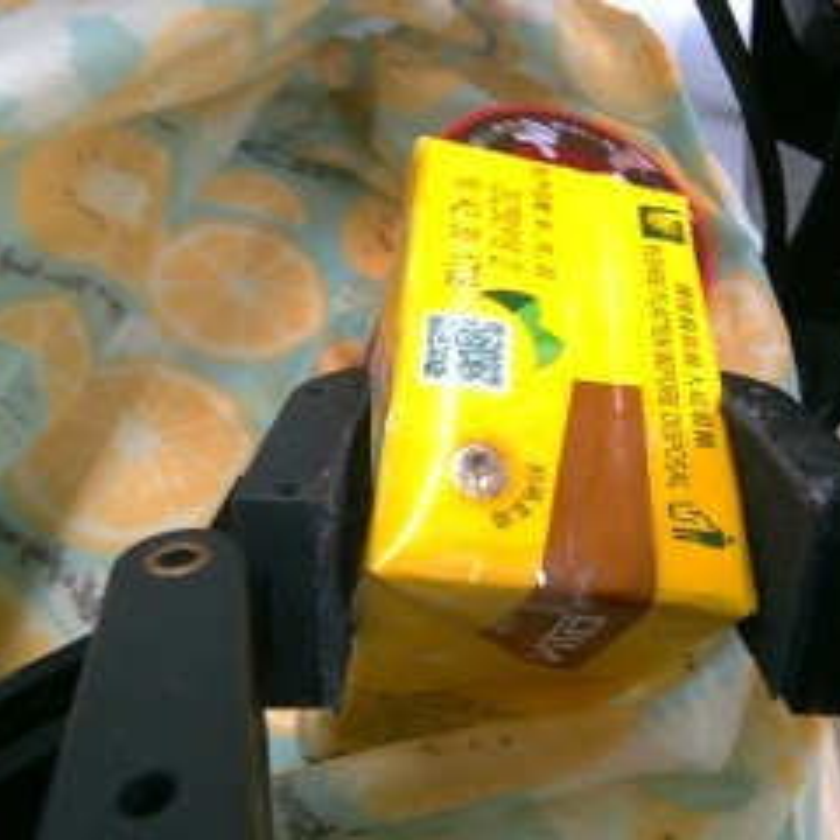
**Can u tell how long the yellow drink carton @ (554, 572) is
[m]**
Somewhere around 0.078 m.

